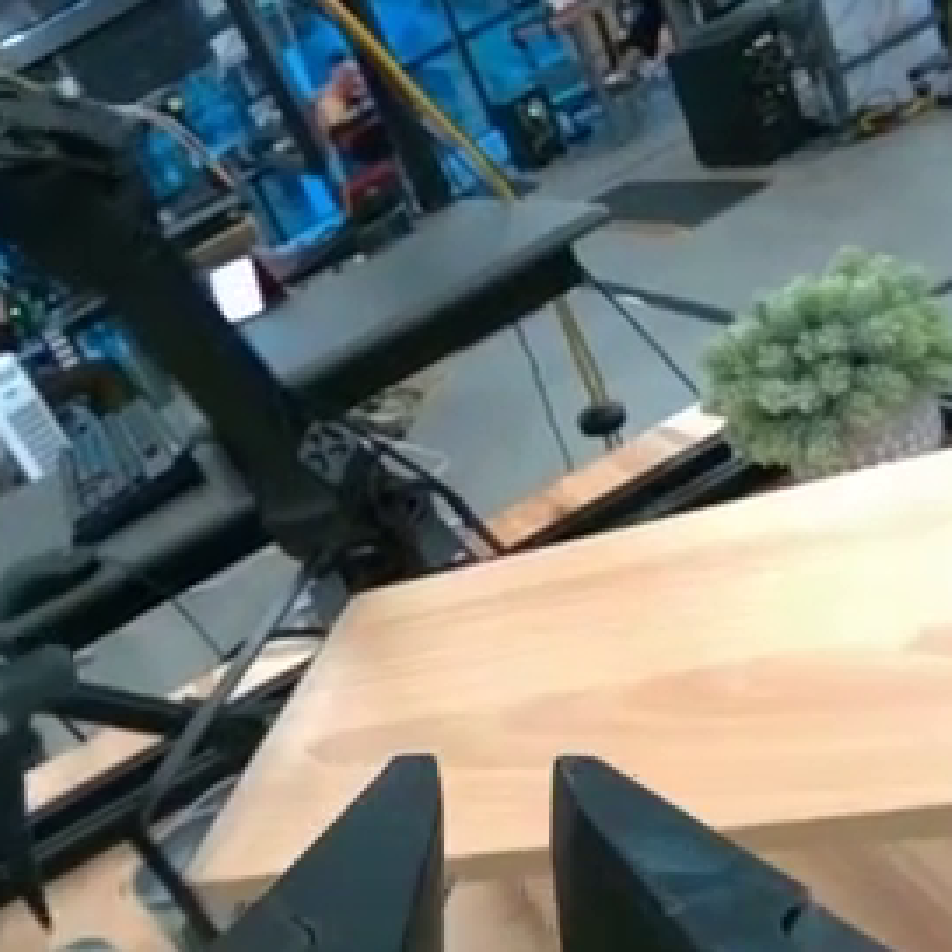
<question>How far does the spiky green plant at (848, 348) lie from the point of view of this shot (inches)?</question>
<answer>approx. 25.6 inches</answer>
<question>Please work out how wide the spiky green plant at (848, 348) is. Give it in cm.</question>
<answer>approx. 10.4 centimeters</answer>
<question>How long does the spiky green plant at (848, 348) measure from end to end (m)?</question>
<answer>approx. 0.146 meters</answer>
